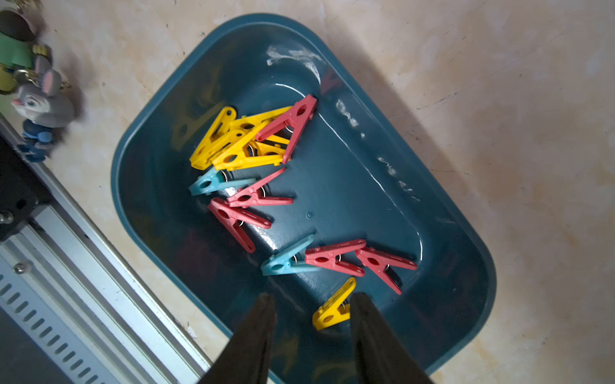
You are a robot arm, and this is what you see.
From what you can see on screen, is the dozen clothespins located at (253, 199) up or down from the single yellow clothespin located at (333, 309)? up
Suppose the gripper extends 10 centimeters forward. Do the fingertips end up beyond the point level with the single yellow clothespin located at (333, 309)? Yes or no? yes
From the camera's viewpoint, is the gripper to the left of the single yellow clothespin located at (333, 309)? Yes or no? yes
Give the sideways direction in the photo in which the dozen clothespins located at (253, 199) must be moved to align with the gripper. right
